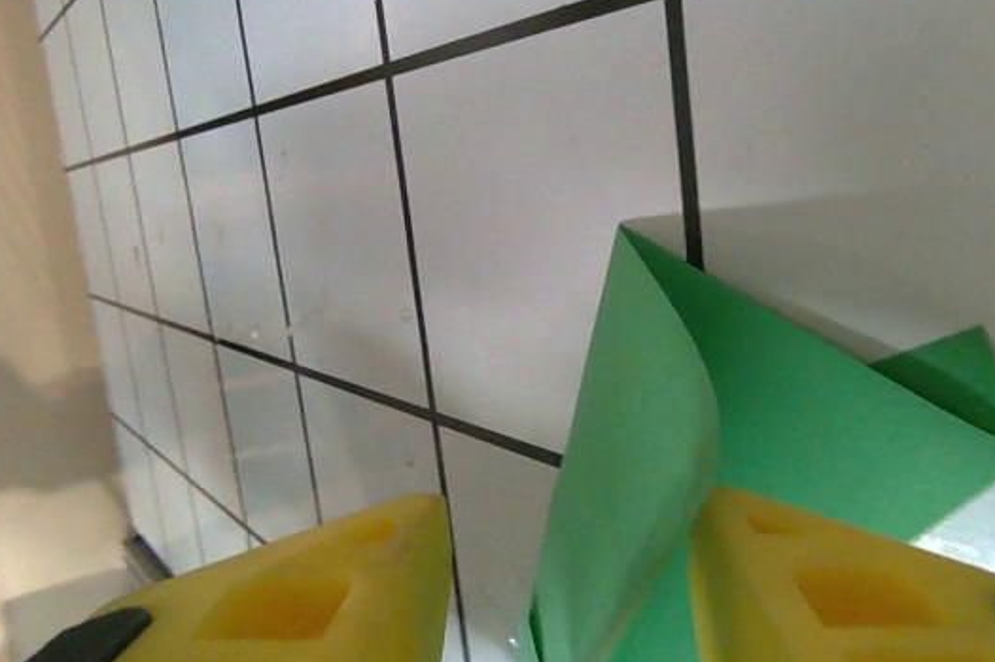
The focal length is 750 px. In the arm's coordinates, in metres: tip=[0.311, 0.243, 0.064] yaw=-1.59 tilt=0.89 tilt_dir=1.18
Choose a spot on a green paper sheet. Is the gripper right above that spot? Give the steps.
Green paper sheet: at (708, 388)
Spot straight below the gripper: (795, 416)
Error right in the image ≈ -0.010 m
Error up in the image ≈ 0.005 m
Image right, in the arm's axes = (cos(yaw), sin(yaw)) = (cos(-1.59), sin(-1.59)) = (-0.019, -1.000)
Image up, in the arm's axes = (-sin(yaw), cos(yaw)) = (1.000, -0.019)
Move = error right * image right + error up * image up = -0.010 * (-0.019, -1.000) + 0.005 * (1.000, -0.019) = (0.005, 0.010) m
New position = tip + move = (0.311, 0.243) + (0.005, 0.010) = (0.316, 0.253) m
Length of the move = sqrt(0.005^2 + 0.010^2) = 0.011 m
Lined up (within 0.02 m)? 0.011 < 0.02, so yes
